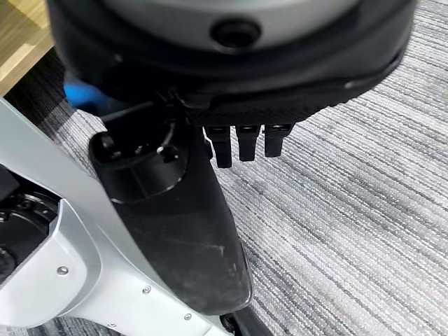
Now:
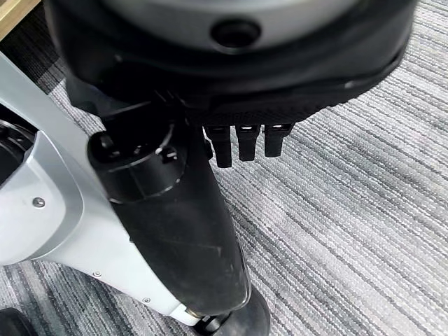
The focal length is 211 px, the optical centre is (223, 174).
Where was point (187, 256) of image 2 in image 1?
on the gripper
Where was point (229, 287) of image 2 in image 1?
on the gripper
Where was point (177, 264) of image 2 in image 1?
on the gripper
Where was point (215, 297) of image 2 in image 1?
on the gripper
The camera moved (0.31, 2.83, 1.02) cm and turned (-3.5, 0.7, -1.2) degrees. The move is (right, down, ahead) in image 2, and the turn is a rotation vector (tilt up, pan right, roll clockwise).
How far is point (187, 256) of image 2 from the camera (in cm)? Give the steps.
In image 1: it moves with the camera, so can't triangulate
Estimated depth ≈ 8.0 cm
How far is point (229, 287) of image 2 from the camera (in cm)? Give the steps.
In image 1: it moves with the camera, so can't triangulate
Estimated depth ≈ 9.8 cm
